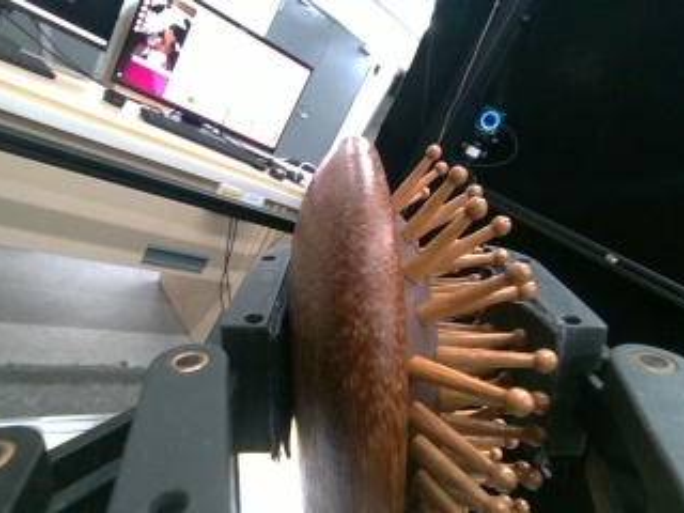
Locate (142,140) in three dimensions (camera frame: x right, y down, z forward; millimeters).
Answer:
(-529, -309, 1224)

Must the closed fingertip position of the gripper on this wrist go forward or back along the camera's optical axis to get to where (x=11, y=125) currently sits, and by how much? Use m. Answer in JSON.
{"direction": "forward", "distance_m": 0.914}

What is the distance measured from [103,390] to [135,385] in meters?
0.105

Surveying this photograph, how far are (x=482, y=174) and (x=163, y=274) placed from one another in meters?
1.453

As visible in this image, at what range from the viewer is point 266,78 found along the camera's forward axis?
66.23 inches

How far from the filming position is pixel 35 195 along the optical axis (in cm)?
120.0

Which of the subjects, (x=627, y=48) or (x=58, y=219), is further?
(x=58, y=219)

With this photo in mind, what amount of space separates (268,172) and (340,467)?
1635 millimetres

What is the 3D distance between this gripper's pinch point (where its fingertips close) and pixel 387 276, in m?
0.041

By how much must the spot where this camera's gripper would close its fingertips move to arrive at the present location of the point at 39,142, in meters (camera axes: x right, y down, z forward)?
(-0.578, -0.221, 0.750)

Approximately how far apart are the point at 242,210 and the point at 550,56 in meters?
0.961

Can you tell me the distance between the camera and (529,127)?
1345mm

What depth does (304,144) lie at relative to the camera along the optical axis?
16.554 ft

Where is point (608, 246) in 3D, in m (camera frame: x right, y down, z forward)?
(0.657, -0.023, 1.133)

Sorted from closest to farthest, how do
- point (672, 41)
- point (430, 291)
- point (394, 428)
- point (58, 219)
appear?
point (394, 428) → point (430, 291) → point (672, 41) → point (58, 219)

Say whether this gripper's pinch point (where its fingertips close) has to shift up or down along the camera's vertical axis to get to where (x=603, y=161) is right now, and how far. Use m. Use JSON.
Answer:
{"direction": "up", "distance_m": 0.251}

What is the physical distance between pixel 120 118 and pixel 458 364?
1423 millimetres

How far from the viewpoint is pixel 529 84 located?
4.425ft

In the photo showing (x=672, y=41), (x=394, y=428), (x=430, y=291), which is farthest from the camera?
(x=672, y=41)

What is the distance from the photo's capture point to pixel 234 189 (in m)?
1.419

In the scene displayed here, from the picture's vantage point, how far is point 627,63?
1.149 meters

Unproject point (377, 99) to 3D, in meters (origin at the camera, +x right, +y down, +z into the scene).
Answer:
(0.398, -1.760, 5.177)

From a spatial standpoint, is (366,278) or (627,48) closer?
(366,278)

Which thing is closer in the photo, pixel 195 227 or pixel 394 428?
pixel 394 428

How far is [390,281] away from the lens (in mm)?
72

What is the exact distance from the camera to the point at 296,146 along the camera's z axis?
5016 millimetres

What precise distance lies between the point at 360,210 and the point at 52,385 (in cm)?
153.5
